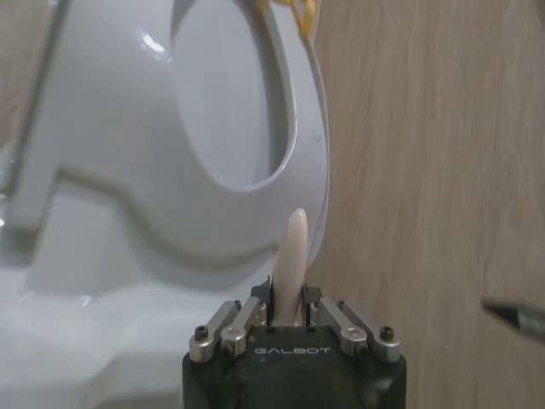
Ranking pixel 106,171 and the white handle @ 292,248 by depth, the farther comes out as pixel 106,171.
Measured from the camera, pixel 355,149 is 81 cm away.
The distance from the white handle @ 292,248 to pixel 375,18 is 88 cm.
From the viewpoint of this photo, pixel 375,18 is 88 cm away.
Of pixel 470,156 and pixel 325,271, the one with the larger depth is pixel 325,271.
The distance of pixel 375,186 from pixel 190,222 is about 55 cm.
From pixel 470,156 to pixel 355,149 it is 29 cm.
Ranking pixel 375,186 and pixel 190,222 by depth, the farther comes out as pixel 375,186.
